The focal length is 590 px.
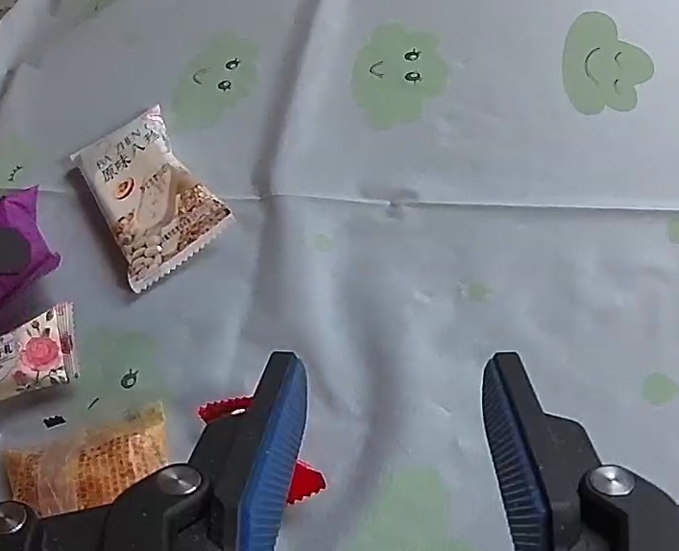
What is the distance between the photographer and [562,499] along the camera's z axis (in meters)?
0.074

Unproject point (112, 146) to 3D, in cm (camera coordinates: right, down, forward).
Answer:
(-10.6, -5.7, 25.5)

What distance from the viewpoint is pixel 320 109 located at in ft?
0.851

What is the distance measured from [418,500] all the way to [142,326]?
4.85 inches

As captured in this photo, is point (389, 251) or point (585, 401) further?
point (389, 251)

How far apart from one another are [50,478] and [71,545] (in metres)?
0.130

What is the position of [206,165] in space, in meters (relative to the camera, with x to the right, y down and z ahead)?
(-0.060, -0.048, 0.257)

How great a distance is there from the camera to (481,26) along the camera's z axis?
0.873 ft

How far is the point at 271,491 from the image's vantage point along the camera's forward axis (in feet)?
0.285

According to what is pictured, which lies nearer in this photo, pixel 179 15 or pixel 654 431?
pixel 654 431

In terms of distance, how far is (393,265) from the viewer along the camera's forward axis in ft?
0.716

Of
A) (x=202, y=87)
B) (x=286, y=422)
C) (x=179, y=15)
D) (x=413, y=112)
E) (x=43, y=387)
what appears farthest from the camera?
(x=179, y=15)

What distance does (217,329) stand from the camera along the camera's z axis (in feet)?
0.719

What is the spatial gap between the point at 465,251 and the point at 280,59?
0.141 metres

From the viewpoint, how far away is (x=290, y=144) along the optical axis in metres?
0.253

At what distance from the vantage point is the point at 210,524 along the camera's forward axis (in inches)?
3.04

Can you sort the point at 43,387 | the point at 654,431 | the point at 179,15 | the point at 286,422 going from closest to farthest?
the point at 286,422 → the point at 654,431 → the point at 43,387 → the point at 179,15

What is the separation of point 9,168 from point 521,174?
25.9 cm

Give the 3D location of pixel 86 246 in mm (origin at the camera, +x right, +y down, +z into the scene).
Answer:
(-114, -11, 248)

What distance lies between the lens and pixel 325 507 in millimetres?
181

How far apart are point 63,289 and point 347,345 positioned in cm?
12.9

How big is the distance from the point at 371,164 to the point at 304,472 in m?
0.127

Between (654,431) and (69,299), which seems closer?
(654,431)
